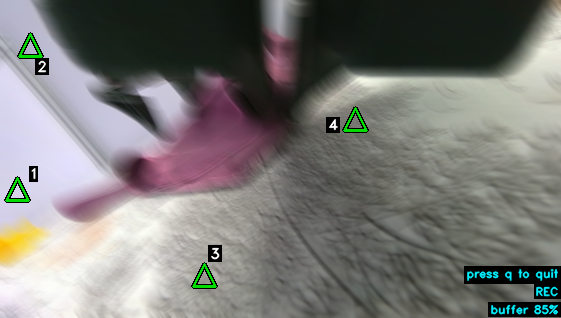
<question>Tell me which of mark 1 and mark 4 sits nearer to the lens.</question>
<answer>Should be mark 4.</answer>
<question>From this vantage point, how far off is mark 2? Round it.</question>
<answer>Mark 2 sits about 0.81 m away.</answer>
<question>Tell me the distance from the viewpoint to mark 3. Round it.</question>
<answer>Looks like 0.06 m.</answer>
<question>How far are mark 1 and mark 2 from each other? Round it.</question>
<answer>0.47 m or so.</answer>
